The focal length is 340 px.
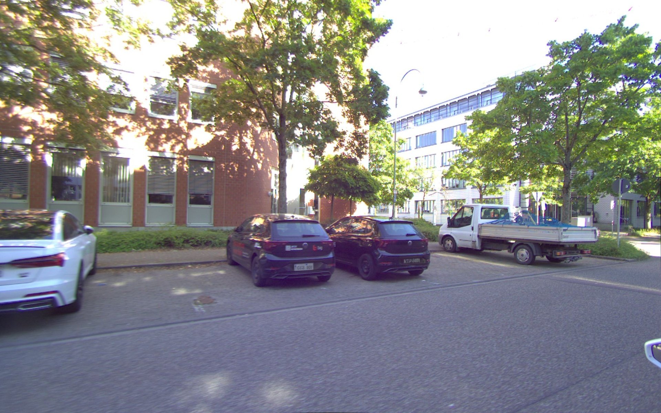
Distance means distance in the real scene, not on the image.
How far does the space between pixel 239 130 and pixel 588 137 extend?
17.2 metres

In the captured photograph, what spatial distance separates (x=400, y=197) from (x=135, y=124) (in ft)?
78.2

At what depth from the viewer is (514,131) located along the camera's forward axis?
48.9 feet

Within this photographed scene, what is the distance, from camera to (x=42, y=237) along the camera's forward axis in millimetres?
4636

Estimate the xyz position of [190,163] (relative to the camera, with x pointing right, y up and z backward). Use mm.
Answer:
(-6944, 2099, -16505)

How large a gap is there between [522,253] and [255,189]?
12.9m

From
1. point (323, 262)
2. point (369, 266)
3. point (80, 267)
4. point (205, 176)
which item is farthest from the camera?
point (205, 176)

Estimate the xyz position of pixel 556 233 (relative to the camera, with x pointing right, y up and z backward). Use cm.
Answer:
(657, -71, -997)

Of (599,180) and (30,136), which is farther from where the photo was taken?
(599,180)

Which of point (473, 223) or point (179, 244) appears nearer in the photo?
point (179, 244)

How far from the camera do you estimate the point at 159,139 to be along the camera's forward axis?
619 inches

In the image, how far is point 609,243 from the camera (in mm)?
13326

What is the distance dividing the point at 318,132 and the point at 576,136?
55.4ft

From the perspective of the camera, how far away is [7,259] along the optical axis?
160 inches

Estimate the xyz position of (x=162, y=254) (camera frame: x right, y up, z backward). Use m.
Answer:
(-4.83, -1.25, -9.61)

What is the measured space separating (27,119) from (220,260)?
10825mm

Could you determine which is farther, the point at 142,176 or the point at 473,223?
the point at 142,176

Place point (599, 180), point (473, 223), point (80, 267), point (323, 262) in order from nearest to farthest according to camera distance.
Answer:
point (80, 267)
point (323, 262)
point (473, 223)
point (599, 180)

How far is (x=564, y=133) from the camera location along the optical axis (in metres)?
16.7

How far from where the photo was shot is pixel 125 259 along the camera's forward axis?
8.78 m

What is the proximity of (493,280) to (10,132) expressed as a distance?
17.6 metres

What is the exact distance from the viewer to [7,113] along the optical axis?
1301 cm

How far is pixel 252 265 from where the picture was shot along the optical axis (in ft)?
22.9
